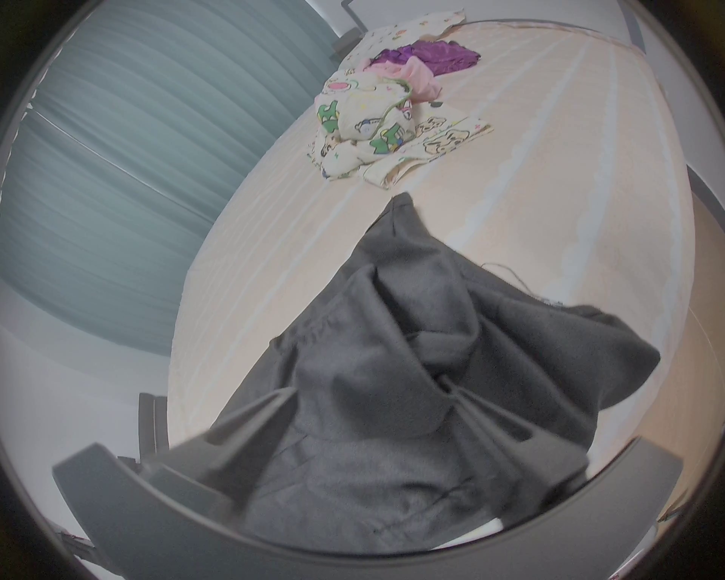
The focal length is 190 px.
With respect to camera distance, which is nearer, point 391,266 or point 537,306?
point 537,306

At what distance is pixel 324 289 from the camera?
181mm

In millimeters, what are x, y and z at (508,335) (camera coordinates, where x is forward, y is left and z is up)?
(80, -71, -22)

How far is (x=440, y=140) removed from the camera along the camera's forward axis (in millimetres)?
175

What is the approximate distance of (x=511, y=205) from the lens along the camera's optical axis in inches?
4.57

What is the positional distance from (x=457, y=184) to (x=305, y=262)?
18.0 cm

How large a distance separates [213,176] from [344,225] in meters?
1.497

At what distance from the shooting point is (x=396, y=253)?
141 millimetres

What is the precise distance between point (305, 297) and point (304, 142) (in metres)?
0.516

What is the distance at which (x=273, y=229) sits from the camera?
1.058 feet

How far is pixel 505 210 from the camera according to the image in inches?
4.65

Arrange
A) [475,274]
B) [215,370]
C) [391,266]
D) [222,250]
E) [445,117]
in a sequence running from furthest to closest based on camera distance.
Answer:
[222,250], [215,370], [445,117], [391,266], [475,274]

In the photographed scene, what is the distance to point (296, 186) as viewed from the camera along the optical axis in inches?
13.61

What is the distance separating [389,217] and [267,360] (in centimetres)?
18.8

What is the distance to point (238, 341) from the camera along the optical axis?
0.257 m

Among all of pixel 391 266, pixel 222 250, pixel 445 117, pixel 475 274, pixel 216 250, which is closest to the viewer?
pixel 475 274

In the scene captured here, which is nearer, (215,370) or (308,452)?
(308,452)

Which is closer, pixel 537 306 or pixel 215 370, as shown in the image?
pixel 537 306

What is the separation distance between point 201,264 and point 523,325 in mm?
1045

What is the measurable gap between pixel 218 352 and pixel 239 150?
1.436 m

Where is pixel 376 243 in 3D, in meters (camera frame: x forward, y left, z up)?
(0.149, -0.011, 0.036)

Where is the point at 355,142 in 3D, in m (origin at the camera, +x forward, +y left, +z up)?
(0.208, 0.009, 0.184)

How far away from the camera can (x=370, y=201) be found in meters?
0.202
